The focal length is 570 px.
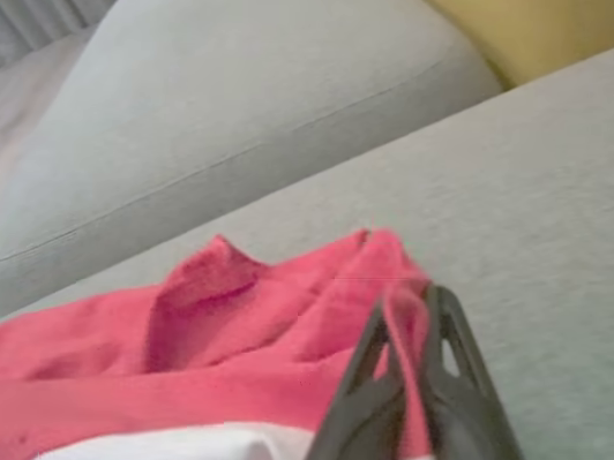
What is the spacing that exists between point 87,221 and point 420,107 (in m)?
0.325

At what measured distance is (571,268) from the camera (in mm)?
211

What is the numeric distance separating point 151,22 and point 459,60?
0.571m

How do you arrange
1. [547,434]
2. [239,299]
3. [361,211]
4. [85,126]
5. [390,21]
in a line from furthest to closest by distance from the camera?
[85,126]
[390,21]
[361,211]
[239,299]
[547,434]

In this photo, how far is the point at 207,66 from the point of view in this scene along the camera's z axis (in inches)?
26.01

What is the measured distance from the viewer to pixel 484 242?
24.3 cm

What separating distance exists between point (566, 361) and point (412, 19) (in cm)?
49.8

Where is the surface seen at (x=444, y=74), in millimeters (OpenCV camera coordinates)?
(130, -148, 533)

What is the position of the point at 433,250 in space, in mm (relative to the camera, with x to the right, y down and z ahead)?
(57, 9, 254)

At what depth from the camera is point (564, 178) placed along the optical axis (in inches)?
10.12

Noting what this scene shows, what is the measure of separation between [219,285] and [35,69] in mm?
3153

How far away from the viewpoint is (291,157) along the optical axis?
53.7 centimetres

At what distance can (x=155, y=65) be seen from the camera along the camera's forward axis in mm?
738

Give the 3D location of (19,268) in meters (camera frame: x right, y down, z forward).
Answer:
(-0.263, 0.037, 0.578)

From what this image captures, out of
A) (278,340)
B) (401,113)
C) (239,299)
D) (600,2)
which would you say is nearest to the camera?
(278,340)

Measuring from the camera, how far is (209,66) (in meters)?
0.658

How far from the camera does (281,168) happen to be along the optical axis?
1.769ft

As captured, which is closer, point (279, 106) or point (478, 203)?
point (478, 203)

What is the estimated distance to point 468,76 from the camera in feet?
1.767

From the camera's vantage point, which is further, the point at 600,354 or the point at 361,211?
the point at 361,211

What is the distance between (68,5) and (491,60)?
3284 millimetres

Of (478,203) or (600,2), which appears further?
(600,2)

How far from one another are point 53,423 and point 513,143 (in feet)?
0.814
